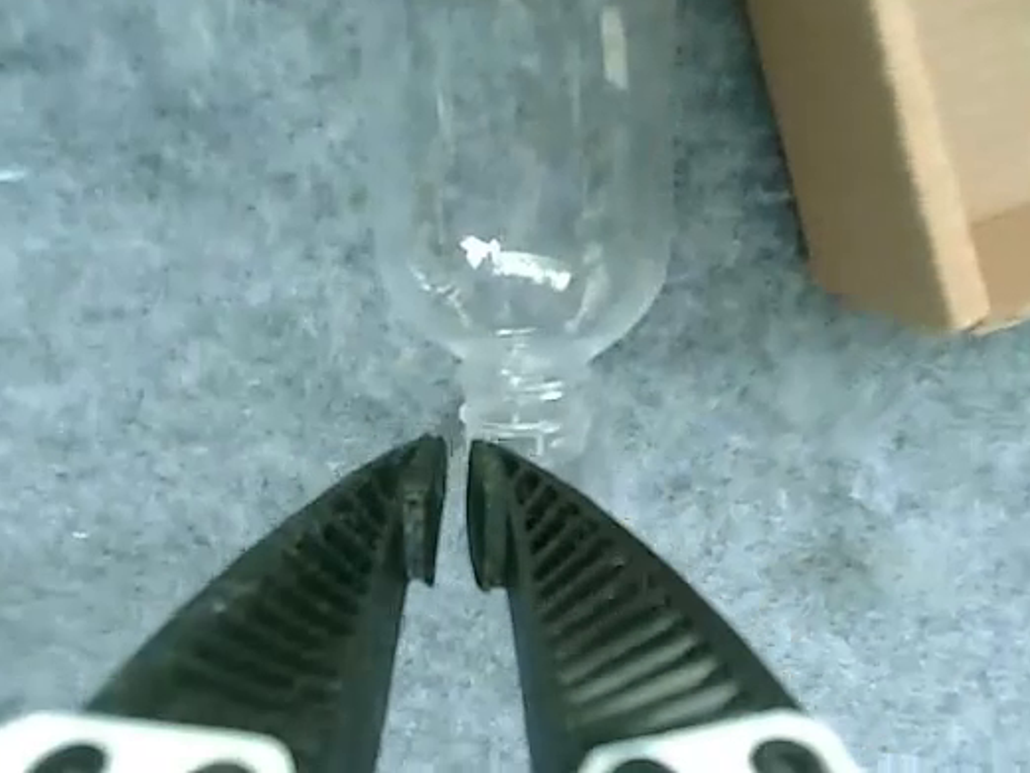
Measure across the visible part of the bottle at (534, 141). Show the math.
Physical size ≈ 4.9 cm
Edge pixels: (366, 141), (669, 141)
Size in the image = 669 - 366 = 303 px
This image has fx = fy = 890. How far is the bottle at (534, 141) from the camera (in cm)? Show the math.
Depth = focal length · physical size / size in the image = 890 · 4.9 / 303 = 14.4 cm
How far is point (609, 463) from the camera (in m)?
0.154
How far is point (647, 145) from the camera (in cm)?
14.4
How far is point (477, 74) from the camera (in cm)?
14.0
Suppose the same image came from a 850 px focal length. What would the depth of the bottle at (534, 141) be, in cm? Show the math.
Depth = focal length · physical size / size in the image = 850 · 4.9 / 303 = 13.7 cm
